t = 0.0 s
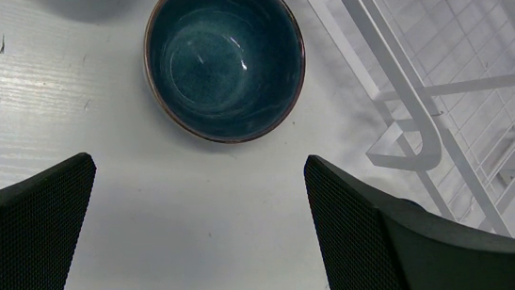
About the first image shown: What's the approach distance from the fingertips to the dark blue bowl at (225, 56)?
about 19 centimetres
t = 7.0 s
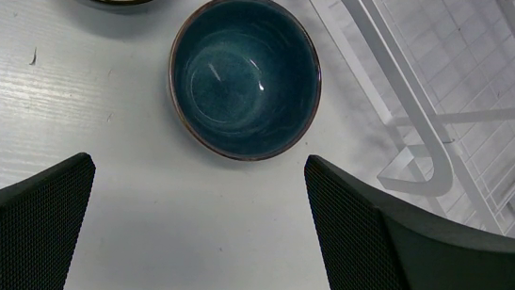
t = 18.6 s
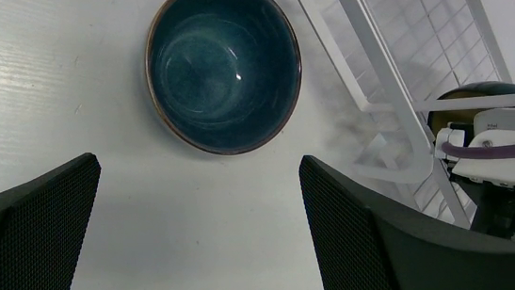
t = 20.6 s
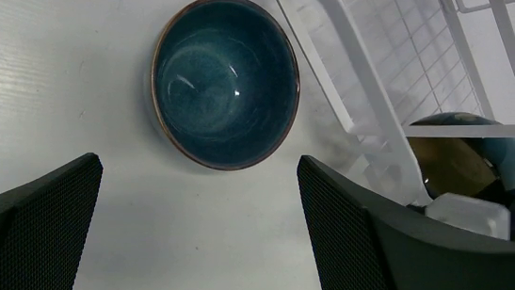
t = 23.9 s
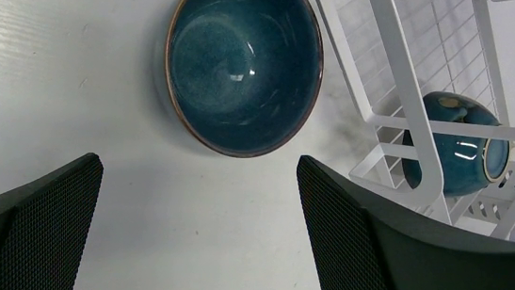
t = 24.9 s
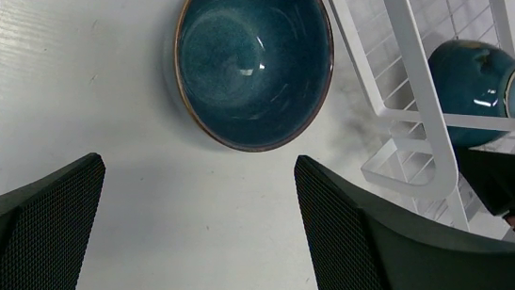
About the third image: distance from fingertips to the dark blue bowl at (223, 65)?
about 21 centimetres
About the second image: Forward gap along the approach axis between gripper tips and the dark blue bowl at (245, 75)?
about 19 centimetres
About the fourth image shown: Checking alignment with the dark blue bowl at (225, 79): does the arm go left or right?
right
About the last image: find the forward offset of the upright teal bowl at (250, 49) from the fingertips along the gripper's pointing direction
about 18 centimetres
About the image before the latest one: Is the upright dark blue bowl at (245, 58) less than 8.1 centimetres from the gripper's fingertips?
no
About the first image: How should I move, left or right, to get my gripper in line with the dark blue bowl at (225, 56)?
right
